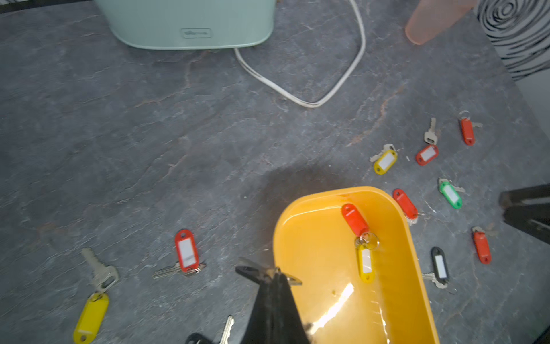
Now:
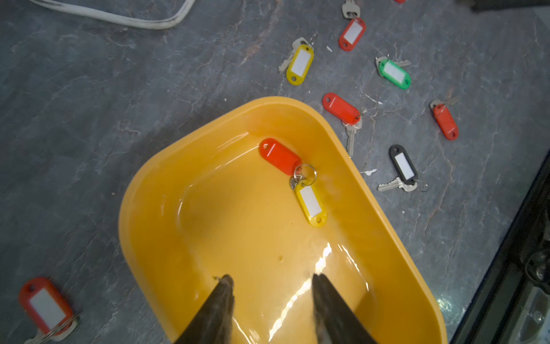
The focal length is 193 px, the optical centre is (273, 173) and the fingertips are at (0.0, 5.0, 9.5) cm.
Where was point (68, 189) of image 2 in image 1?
[222, 182]
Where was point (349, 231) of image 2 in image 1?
[388, 296]
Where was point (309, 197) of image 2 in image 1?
[366, 257]
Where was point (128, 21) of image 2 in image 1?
[289, 96]
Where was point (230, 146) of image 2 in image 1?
[326, 199]
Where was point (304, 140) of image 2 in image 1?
[377, 217]
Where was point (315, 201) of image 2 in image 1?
[369, 263]
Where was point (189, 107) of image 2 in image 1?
[306, 161]
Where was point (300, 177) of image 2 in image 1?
[364, 240]
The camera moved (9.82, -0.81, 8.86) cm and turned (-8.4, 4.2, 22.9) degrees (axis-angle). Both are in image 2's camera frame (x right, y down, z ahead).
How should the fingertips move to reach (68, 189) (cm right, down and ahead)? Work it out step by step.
In image 1: (222, 182)
Lens distortion: small
Without the rotation = (222, 182) rotated by (8.4, -4.2, -22.9) degrees = (209, 177)
Parallax in x = 209 − 68 = 141 px
Pixels from centre = 209 − 273 = -64 px
Depth = (focal length × move right − pixels from centre × move ahead) ÷ parallax = (193 × 9.82 − (-64) × 8.86) ÷ 141 = (1895.26 − (-567.04)) ÷ 141 = 2462.3 ÷ 141 = 17.5 cm
Right of the camera ≈ -18.6 cm
Down from the camera ≈ 1.3 cm
From the fingertips = (right, down, depth) − fingertips = (-18.6, 1.3, 17.5) − (0.0, 5.0, 9.5) = (-18.6, -3.7, 8.0) cm
If I closed now, would that point be between the fingertips? no
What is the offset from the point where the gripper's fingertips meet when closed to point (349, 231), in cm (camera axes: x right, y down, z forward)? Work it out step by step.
In image 1: (388, 296)
Lens distortion: small
Without the rotation = (388, 296) rotated by (8.4, -4.2, -22.9) degrees = (393, 211)
Parallax in x = 393 − 349 = 44 px
Pixels from centre = 393 − 273 = 120 px
Depth = (focal length × move right − pixels from centre × move ahead) ÷ parallax = (193 × 9.82 − 120 × 8.86) ÷ 44 = (1895.26 − 1063.2) ÷ 44 = 832.06 ÷ 44 = 18.9 cm
Right of the camera ≈ 7.5 cm
Down from the camera ≈ 5.3 cm
From the fingertips = (right, down, depth) − fingertips = (7.5, 5.3, 18.9) − (0.0, 5.0, 9.5) = (7.5, 0.3, 9.4) cm
If I closed now, would that point be between the fingertips? no
